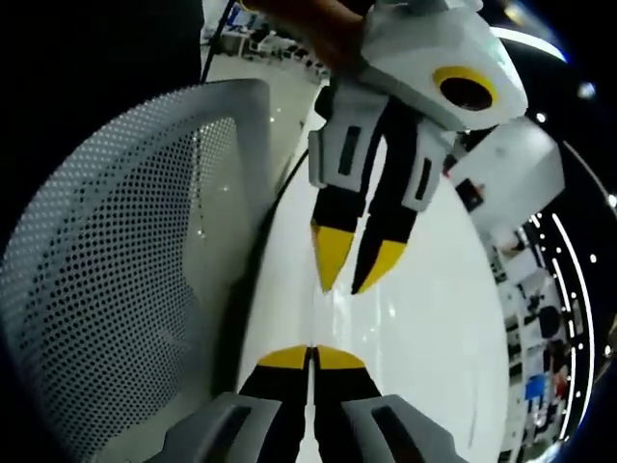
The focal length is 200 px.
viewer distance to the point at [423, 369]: 9.8 inches.
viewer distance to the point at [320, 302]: 9.0 inches.
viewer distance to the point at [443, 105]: 2.7 inches.
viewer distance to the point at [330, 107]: 3.5 inches.
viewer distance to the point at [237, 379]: 5.7 inches.
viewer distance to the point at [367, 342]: 9.0 inches.
